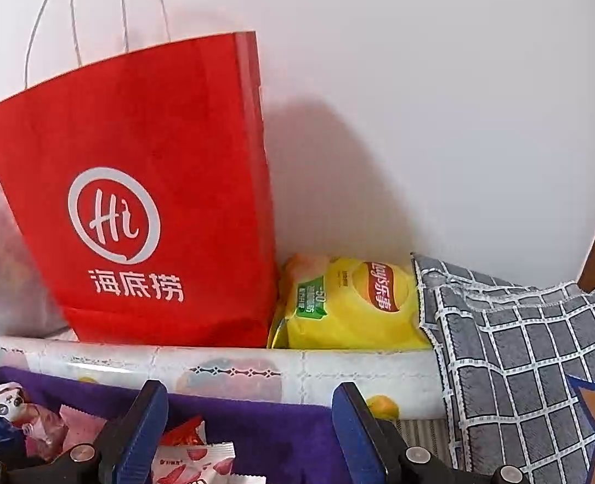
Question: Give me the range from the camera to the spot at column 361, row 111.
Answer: It's 12 inches away.

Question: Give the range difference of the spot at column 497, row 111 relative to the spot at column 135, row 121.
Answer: The spot at column 497, row 111 is 4 inches farther back.

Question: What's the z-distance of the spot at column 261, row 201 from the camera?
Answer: About 9 inches.

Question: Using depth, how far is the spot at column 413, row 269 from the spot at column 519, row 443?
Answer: About 8 inches apart.

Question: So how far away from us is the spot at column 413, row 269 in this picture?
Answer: Close to 14 inches.

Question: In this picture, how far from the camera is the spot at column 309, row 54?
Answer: Estimated at 11 inches.

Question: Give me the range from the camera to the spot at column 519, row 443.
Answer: Around 7 inches.

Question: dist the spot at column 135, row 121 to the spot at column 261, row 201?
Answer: Best guess: 4 inches.

